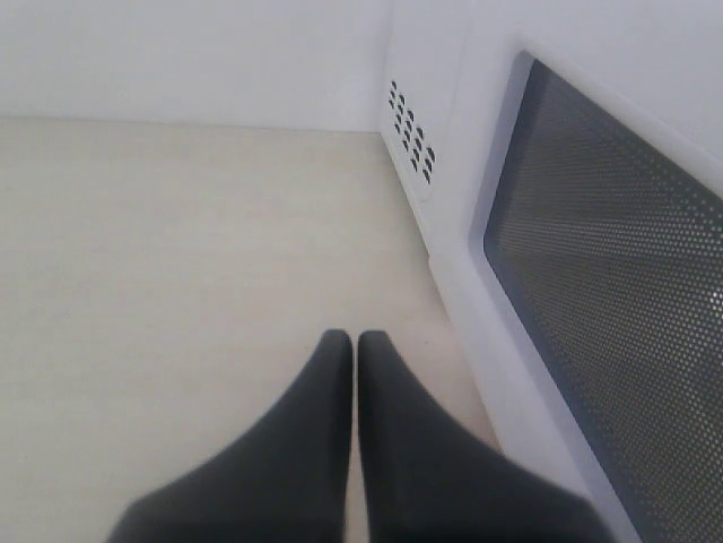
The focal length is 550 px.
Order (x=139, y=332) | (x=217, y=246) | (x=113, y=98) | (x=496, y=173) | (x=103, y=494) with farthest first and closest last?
(x=113, y=98) → (x=217, y=246) → (x=139, y=332) → (x=496, y=173) → (x=103, y=494)

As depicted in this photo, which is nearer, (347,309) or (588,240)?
(588,240)

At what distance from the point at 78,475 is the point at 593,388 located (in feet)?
0.822

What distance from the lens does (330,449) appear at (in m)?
0.070

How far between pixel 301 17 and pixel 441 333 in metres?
0.373

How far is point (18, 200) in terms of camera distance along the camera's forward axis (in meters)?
0.485

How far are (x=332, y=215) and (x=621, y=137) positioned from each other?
1.088ft

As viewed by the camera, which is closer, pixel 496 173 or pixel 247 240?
pixel 496 173

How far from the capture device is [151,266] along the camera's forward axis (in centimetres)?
42.8

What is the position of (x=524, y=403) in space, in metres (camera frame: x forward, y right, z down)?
(0.291, 0.086, 0.082)

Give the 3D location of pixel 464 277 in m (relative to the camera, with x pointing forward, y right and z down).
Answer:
(0.362, 0.069, 0.020)

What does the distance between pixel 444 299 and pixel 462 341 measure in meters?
0.041

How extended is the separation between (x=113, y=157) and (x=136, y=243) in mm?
162

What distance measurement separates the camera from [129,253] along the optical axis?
0.438 metres

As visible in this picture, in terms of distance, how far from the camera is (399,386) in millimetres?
88

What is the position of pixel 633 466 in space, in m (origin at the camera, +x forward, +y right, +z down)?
(0.208, 0.101, 0.082)

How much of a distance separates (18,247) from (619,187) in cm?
42.2

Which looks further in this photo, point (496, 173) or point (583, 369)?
point (496, 173)

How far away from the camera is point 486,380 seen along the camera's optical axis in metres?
0.337

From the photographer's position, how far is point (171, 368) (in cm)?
34.6

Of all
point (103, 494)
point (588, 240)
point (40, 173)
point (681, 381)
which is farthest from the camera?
point (40, 173)

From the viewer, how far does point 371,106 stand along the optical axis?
0.653 metres

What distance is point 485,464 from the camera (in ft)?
0.213
